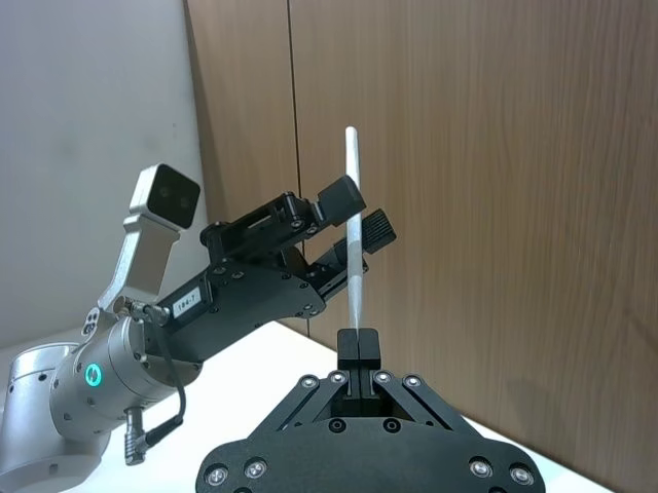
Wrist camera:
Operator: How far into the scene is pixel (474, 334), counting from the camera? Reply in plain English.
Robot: Somewhere near 45.5 cm.
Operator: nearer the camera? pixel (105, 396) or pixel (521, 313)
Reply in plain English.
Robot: Pixel (105, 396) is nearer.
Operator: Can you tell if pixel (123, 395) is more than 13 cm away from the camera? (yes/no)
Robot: yes
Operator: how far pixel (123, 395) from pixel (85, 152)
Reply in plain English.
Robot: They're about 71.4 cm apart.
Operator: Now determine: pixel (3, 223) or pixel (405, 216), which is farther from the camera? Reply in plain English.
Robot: Pixel (3, 223) is further.
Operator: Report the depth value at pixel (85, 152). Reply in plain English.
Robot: Maybe 78.2 cm.
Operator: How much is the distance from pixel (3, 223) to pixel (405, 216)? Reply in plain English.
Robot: About 72.2 cm, straight-line.
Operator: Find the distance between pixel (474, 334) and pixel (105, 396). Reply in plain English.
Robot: Around 36.9 cm, point to point.
